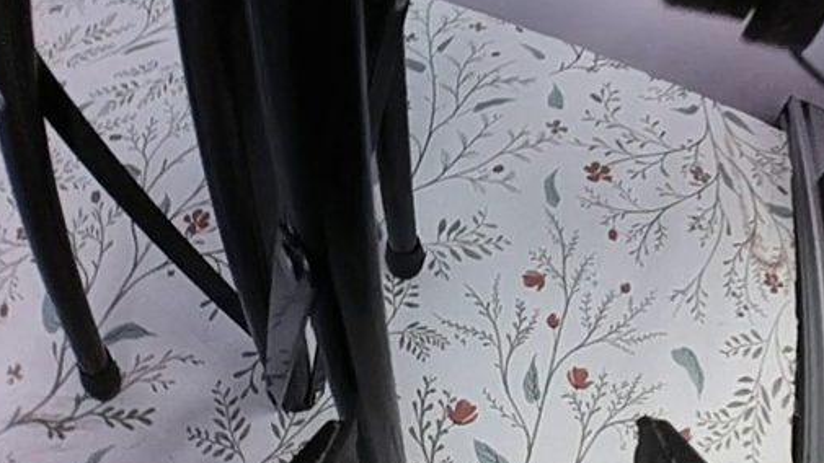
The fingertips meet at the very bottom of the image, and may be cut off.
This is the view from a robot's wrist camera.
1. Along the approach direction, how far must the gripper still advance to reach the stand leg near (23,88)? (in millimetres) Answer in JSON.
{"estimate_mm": 30}
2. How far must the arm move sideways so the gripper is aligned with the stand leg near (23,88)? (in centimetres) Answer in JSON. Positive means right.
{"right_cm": -10.8}
